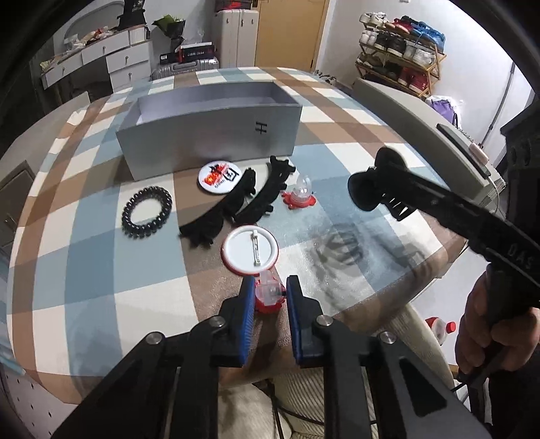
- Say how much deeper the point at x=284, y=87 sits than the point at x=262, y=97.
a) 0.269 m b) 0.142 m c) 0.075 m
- b)
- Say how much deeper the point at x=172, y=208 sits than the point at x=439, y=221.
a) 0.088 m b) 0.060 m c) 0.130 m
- a)
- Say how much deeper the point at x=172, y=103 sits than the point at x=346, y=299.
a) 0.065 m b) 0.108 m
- a)
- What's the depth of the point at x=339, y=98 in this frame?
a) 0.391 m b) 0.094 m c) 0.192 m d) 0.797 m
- a)
